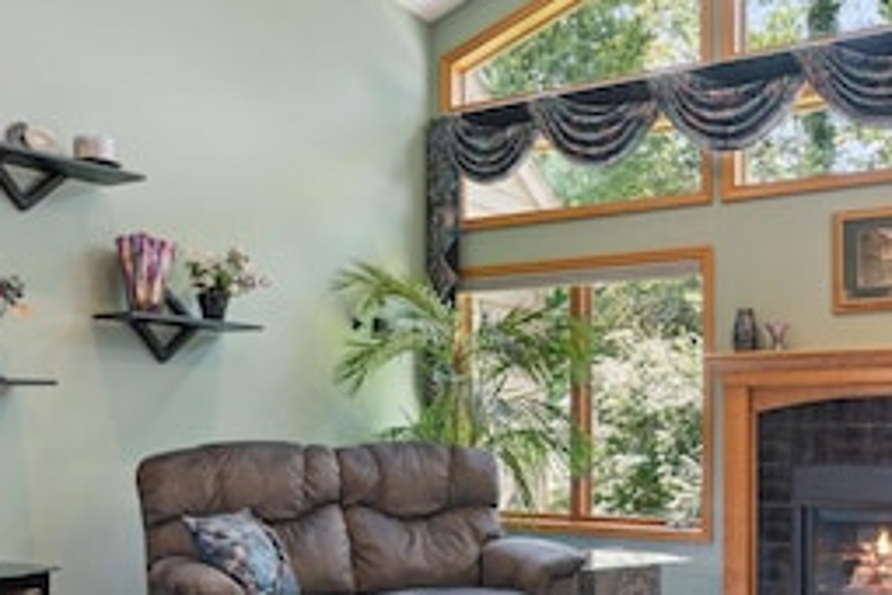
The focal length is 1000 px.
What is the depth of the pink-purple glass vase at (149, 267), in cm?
428.9
